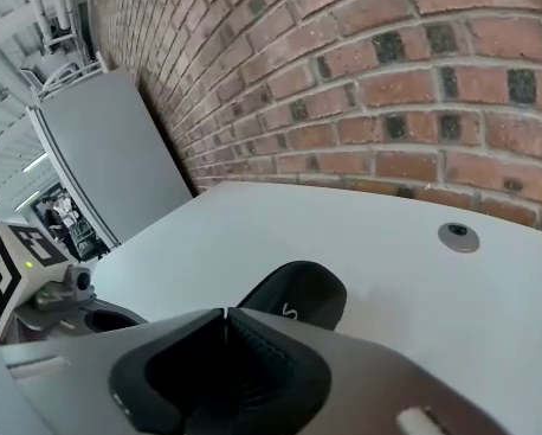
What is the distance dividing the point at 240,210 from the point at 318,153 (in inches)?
8.87

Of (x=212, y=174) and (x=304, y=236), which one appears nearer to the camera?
(x=304, y=236)

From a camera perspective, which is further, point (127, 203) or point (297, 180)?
point (127, 203)

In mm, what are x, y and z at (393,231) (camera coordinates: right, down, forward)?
(174, 19, 240)

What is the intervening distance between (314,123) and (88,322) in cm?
44.8

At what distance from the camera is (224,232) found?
37.6cm

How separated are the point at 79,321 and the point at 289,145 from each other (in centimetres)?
46.9

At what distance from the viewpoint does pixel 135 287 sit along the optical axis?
28.8cm

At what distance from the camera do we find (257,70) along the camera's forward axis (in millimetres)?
336

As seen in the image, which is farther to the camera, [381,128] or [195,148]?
[195,148]

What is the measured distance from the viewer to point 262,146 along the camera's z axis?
477 millimetres

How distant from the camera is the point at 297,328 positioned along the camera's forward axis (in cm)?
8.4

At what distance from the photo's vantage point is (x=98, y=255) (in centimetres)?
157.9

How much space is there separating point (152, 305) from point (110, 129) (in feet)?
2.89

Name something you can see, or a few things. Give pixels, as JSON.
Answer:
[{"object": "domed lid", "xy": [296, 293]}]

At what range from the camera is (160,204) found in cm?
83.8

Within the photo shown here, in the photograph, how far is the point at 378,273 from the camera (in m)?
0.20

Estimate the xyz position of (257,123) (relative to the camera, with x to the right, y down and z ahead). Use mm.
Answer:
(-28, -244, 438)
